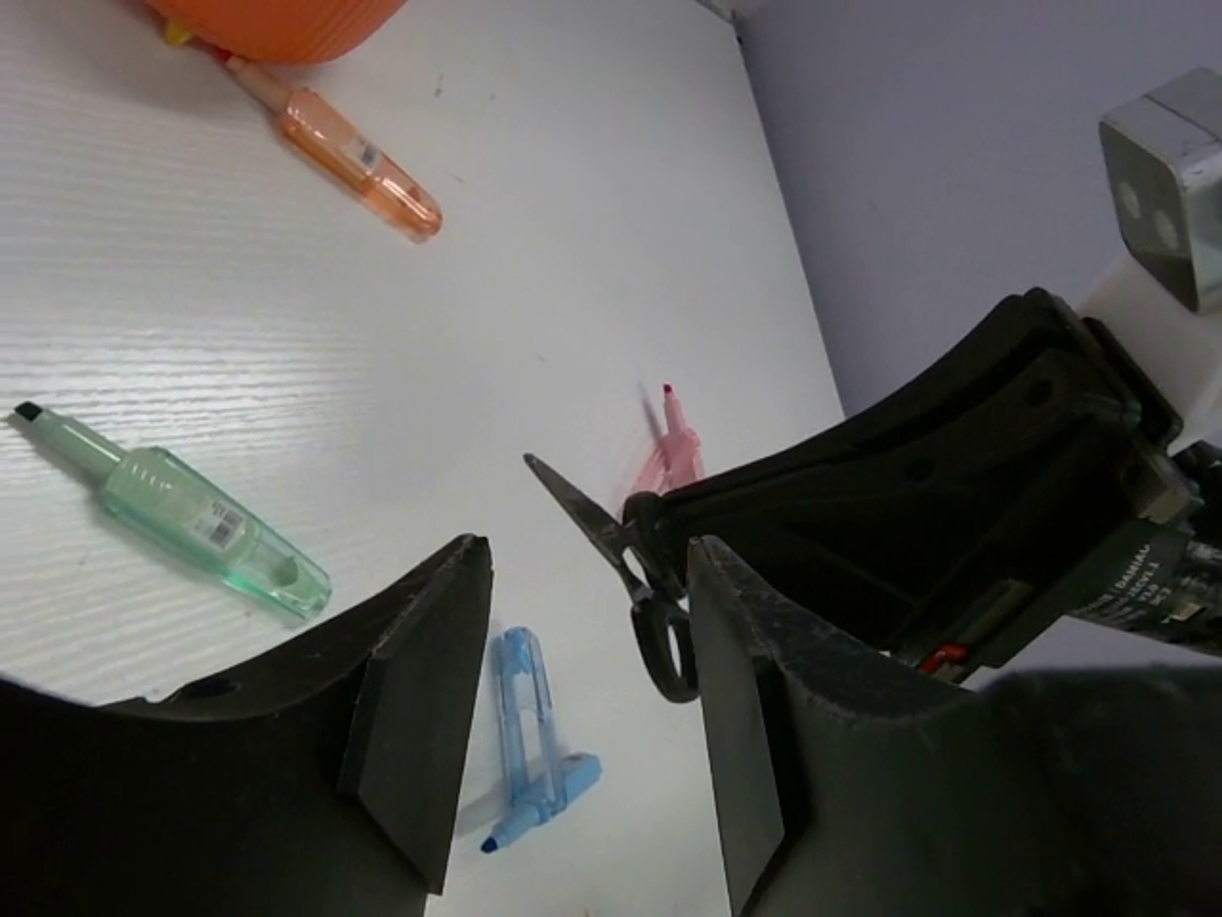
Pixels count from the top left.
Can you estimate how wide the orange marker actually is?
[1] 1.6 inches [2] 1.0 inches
2

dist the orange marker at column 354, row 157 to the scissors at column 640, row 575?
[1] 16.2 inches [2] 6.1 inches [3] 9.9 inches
3

